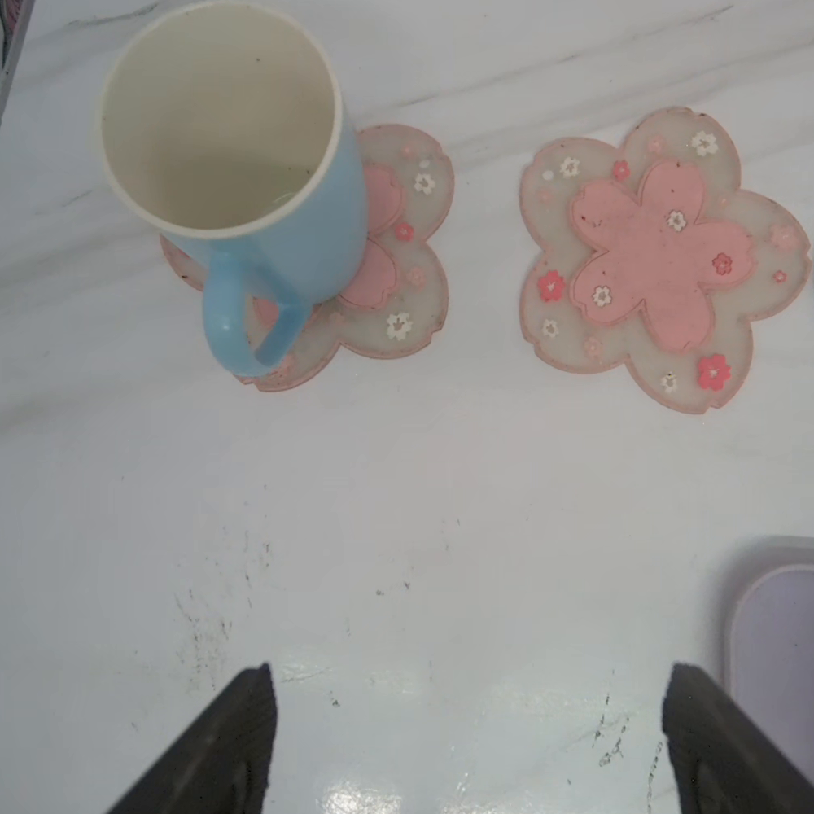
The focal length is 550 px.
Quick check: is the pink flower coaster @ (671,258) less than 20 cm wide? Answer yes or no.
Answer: yes
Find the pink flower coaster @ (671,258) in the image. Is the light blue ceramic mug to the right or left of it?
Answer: left
